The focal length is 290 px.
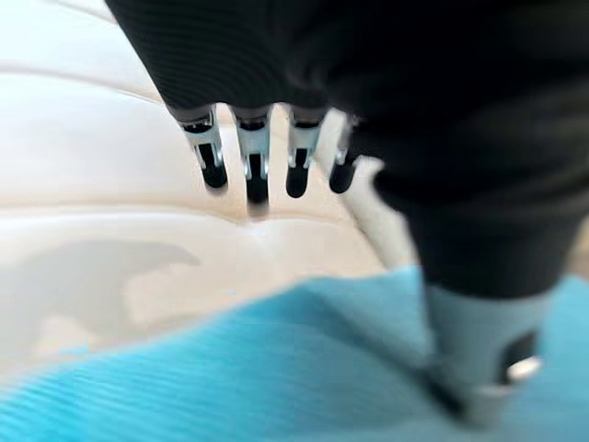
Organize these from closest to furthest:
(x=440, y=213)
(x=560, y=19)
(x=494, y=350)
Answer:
(x=560, y=19) < (x=440, y=213) < (x=494, y=350)

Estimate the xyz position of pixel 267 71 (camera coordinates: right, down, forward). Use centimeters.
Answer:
(-0.9, -4.5, 7.8)

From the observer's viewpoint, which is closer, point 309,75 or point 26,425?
point 309,75

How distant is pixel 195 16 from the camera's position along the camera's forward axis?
0.06 m

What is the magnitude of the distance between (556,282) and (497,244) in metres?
0.03

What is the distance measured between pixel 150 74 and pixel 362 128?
0.219 ft

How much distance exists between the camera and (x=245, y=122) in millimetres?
133

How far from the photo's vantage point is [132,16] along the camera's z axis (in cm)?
6.5

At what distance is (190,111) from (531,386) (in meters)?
0.18

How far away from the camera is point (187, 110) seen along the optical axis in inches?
4.03

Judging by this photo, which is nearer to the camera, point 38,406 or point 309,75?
point 309,75

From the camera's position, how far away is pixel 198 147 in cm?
14.3

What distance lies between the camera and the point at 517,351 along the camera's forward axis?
0.242ft

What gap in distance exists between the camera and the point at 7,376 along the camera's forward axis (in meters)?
0.14

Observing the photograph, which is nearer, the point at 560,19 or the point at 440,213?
the point at 560,19

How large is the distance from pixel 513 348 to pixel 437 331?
0.02 meters

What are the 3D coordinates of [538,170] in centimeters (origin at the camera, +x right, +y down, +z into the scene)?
(4.3, -1.2, 5.2)

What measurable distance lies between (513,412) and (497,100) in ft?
0.41

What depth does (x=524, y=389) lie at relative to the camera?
0.401ft

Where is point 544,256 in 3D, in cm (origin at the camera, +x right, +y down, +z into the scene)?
(5.4, 0.4, 6.4)

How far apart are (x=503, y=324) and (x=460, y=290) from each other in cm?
2.2

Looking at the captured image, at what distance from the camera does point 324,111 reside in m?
0.12

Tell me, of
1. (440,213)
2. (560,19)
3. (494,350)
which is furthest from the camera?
(494,350)
